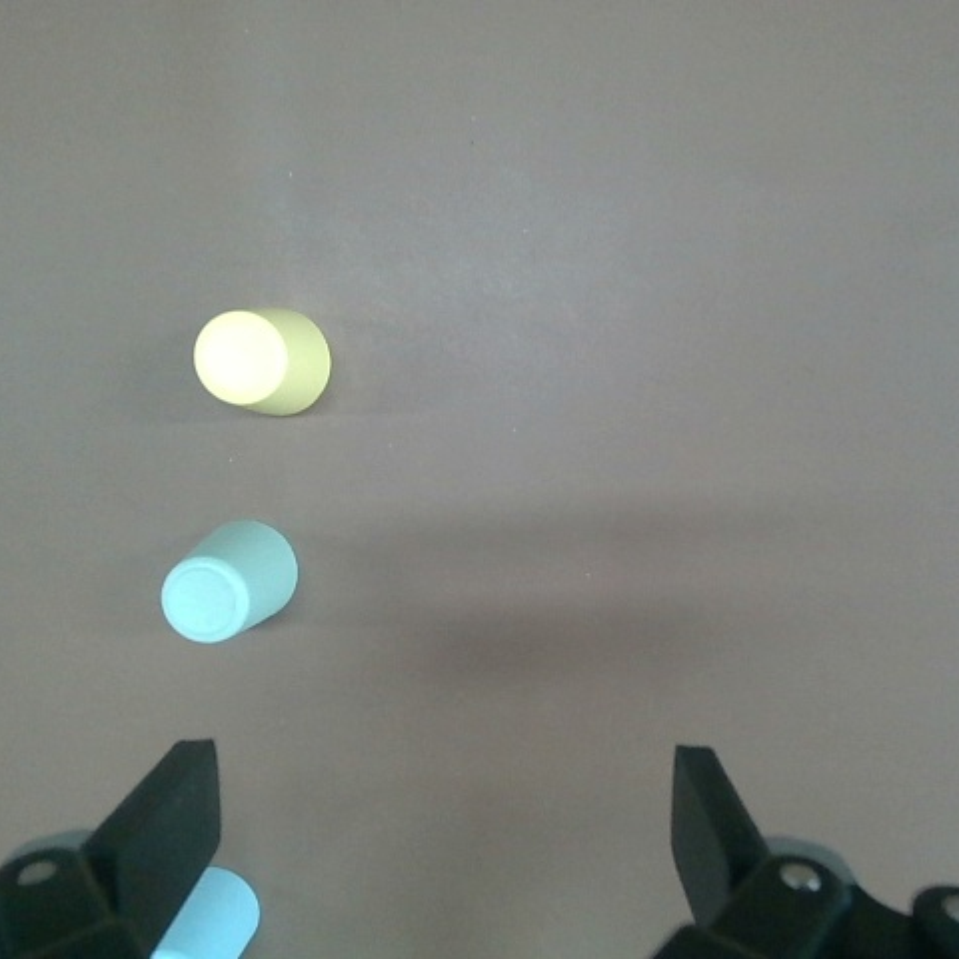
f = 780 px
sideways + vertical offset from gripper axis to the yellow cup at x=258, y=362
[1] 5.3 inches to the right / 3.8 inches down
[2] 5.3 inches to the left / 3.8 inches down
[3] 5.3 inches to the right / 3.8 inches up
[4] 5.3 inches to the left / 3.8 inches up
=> [4]
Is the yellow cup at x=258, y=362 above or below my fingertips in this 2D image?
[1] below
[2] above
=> [2]
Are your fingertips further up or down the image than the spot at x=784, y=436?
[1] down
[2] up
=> [1]
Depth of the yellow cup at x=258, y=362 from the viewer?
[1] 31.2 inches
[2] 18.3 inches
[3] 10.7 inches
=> [2]
